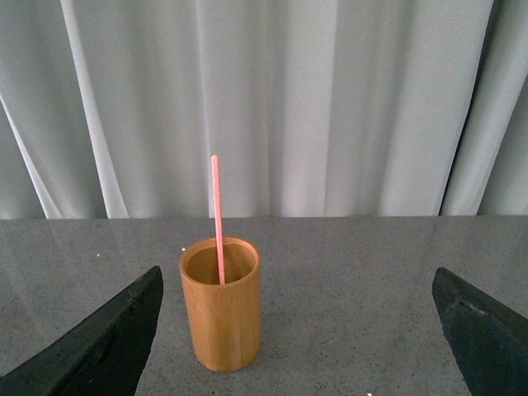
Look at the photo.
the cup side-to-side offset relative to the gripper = Left by 4.9 cm
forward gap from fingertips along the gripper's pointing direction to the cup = 14.9 cm
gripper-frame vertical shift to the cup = Down by 18.4 cm
